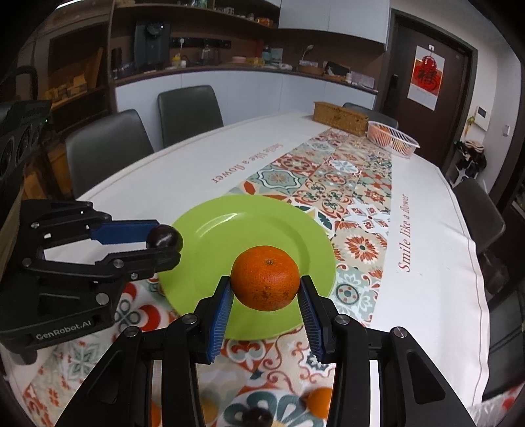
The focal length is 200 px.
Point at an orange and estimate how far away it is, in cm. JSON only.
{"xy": [265, 276], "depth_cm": 10.4}
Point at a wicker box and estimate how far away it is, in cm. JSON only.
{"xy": [330, 114], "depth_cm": 78.8}
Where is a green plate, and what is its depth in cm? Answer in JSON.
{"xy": [219, 229], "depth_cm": 27.9}
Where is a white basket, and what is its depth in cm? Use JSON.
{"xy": [389, 138], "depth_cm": 65.6}
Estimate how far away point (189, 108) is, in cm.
88.0
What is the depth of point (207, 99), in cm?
94.1
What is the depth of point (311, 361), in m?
0.166
